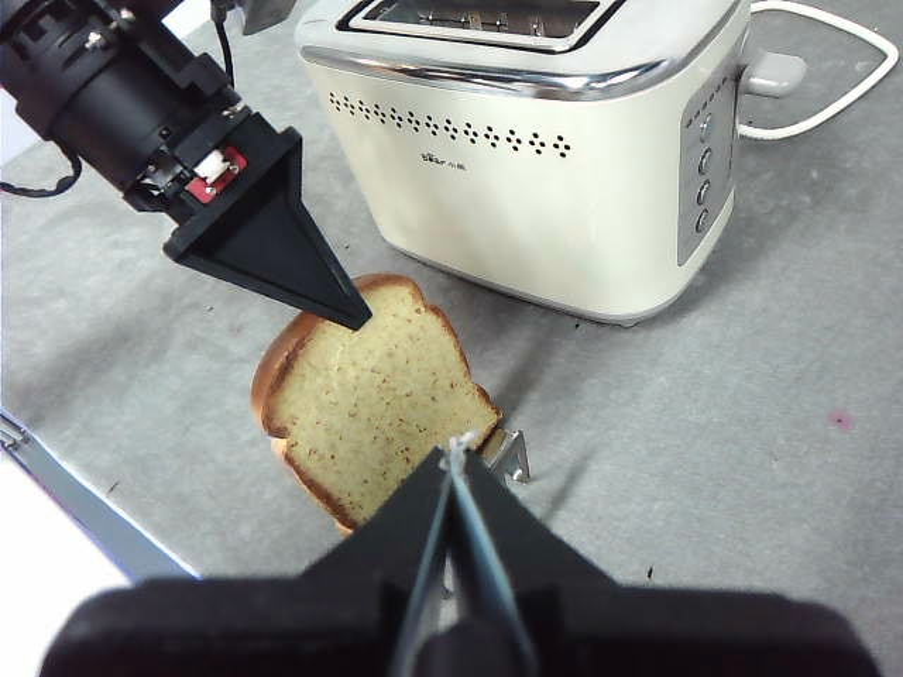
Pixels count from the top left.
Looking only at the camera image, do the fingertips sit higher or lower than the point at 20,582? higher
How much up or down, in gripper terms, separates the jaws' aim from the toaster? 1.8 inches up
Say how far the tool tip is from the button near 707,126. 10.3 inches
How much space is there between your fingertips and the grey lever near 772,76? 11.3 inches
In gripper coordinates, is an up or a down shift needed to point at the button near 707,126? up
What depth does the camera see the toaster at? 12.3 inches
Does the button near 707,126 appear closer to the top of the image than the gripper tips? yes
